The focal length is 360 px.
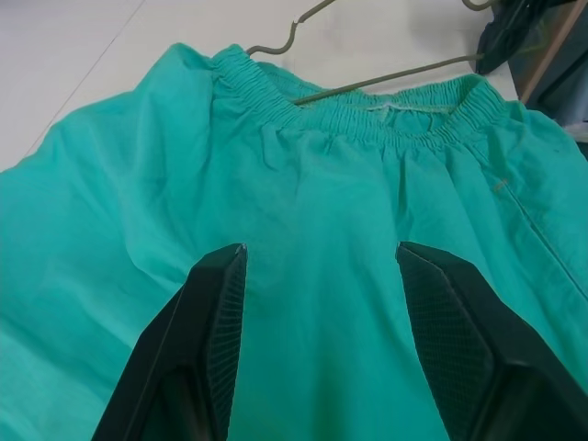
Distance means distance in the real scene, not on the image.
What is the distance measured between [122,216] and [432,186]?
0.17m

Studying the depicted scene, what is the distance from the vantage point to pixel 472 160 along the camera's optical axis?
21.5 centimetres

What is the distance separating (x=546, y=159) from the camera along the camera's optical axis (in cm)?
20.2

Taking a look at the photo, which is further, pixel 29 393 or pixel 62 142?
pixel 62 142

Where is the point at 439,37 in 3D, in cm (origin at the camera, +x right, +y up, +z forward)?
(13.6, 17.4, 33.5)

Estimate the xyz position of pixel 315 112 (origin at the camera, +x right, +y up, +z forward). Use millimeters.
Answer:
(15, 75, 246)

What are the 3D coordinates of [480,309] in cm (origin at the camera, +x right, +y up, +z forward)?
(3.5, -1.6, 6.6)

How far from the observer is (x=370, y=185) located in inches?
8.19

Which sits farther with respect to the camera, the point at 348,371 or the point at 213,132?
the point at 213,132

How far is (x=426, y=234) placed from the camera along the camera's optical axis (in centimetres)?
19.3

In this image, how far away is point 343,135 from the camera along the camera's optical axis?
0.23 m

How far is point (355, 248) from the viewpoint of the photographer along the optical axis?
187 mm

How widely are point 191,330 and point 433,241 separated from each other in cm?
15.6

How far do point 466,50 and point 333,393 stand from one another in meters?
0.32

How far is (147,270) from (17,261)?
83 millimetres

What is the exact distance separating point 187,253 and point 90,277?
53mm

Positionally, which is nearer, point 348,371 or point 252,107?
point 348,371

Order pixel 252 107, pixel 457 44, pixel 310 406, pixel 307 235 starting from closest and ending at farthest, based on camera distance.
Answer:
pixel 310 406, pixel 307 235, pixel 252 107, pixel 457 44

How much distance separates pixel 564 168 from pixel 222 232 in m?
0.19

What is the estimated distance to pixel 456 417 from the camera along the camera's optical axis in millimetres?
72

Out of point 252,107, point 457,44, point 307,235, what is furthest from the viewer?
point 457,44

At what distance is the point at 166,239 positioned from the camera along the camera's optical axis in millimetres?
184

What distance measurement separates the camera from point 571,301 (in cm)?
16.6
